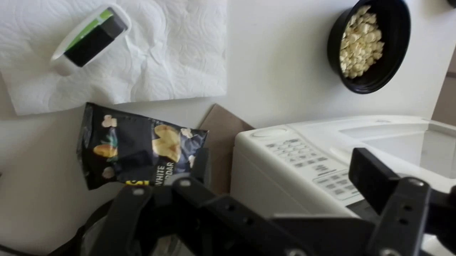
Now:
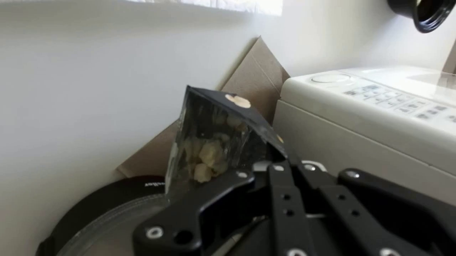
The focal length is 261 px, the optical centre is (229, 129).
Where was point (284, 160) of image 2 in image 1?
on the gripper
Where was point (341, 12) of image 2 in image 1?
[286, 84]
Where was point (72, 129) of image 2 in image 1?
hidden
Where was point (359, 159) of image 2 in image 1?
[266, 190]
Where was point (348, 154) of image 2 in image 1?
[262, 187]
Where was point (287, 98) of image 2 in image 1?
[237, 146]
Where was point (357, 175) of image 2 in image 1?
on the gripper
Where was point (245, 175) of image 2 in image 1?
on the gripper
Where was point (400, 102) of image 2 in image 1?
[297, 154]
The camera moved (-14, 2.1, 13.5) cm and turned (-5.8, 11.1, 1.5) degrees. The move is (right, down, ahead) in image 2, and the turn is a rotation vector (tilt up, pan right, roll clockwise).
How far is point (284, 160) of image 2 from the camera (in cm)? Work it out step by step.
In image 1: it moves with the camera, so can't triangulate
Depth by eye ≈ 13.8 cm
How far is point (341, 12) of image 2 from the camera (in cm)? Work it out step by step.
In image 1: (286, 84)
Lens distortion: small
Corrected for the turn = (286, 84) rotated by (5.8, -11.1, -1.5) degrees = (234, 57)
Disparity in x = 234 - 341 = -107 px
Pixels from centre = 234 - 229 = 5 px
Depth = (focal length * move right - pixels from centre * move ahead) / disparity = (261 * (-14) - 5 * 13.5) / (-107) = (-3654 - 67.5) / (-107) = -3721.5 / (-107) = 34.8 cm
